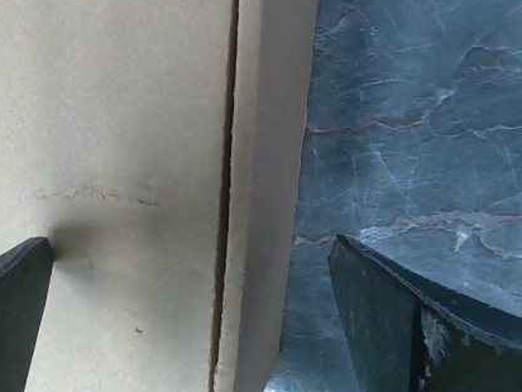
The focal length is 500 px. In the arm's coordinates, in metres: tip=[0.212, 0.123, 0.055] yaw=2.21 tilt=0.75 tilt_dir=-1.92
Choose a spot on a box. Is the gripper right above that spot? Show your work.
Box: pixel (73, 63)
Going straight down, the gripper lands at: (188, 248)
Offset right in the picture ≈ -0.023 m
Offset up in the picture ≈ 0.055 m
Picture right, in the arm's axes = (cos(yaw), sin(yaw)) = (cos(2.21), sin(2.21)) = (-0.597, 0.803)
Picture up, in the arm's axes = (-sin(yaw), cos(yaw)) = (-0.803, -0.597)
Move = offset right × picture right + offset up × picture up = -0.023 × (-0.597, 0.803) + 0.055 × (-0.803, -0.597) = (-0.030, -0.051) m
New position = tip + move = (0.212, 0.123) + (-0.030, -0.051) = (0.182, 0.072) m
Distance to move = √((-0.030)² + (-0.051)²) = 0.059 m
Lined up (within 0.02 m)? 0.059 ≥ 0.02, so no
